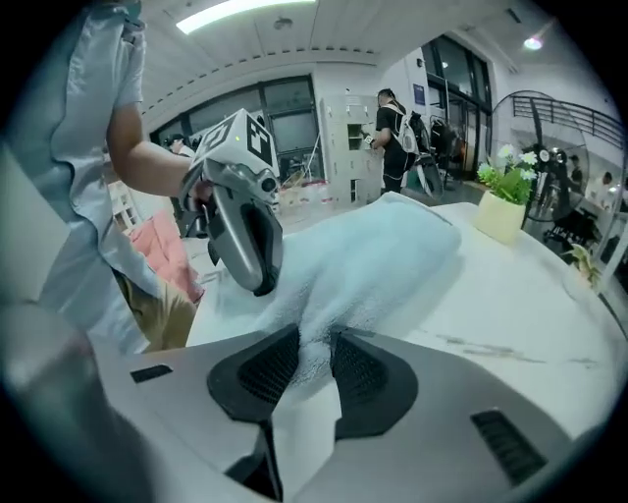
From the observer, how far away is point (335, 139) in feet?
6.263

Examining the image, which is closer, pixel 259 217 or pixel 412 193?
pixel 259 217

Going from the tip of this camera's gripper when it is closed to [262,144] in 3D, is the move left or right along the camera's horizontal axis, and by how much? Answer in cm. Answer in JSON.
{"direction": "left", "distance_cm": 5.6}

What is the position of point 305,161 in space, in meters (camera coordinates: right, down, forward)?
(-0.180, -1.833, 2.634)

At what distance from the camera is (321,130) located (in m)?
2.153

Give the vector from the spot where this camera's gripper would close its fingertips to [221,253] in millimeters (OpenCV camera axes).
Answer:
(-76, -54, 12)

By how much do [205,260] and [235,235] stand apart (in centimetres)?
213.6

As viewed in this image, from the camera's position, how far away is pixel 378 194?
2.442 meters

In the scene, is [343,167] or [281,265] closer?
[281,265]

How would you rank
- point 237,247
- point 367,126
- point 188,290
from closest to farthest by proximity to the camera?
point 237,247 < point 188,290 < point 367,126

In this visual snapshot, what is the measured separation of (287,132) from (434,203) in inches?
110.46

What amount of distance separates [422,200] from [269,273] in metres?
2.507

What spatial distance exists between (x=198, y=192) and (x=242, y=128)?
81 mm

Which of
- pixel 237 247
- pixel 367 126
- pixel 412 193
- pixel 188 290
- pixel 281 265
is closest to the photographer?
pixel 237 247

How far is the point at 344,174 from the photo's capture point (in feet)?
7.331

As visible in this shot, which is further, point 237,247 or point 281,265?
point 281,265

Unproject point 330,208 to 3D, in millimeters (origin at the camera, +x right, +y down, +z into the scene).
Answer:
(267, -801, 2508)

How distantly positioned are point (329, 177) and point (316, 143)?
757 mm

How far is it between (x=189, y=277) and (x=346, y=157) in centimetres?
249.5

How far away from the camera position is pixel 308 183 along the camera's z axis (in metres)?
2.512

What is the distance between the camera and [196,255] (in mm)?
1884

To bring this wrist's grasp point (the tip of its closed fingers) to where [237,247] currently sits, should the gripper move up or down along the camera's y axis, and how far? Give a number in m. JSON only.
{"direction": "up", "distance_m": 0.059}

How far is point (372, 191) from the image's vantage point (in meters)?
2.416

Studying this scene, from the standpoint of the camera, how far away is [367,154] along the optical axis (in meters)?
2.070

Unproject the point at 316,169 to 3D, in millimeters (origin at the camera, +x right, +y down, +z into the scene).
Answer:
(32, -1703, 2722)

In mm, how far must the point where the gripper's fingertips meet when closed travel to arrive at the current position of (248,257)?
70

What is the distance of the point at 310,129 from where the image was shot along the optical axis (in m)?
2.325
